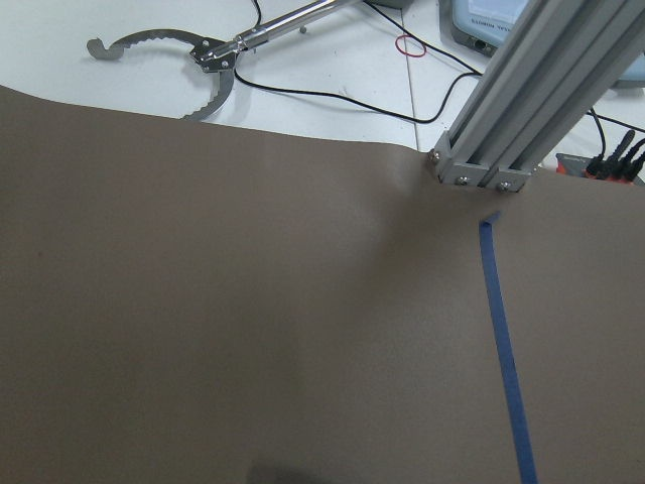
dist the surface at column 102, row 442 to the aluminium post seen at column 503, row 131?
It's about 29.0 centimeters.
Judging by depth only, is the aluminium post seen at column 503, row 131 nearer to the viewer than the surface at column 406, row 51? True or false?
true
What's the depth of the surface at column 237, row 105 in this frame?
Roughly 49.1 centimeters from the viewpoint.
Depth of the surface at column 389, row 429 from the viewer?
It's about 25.4 centimeters away.
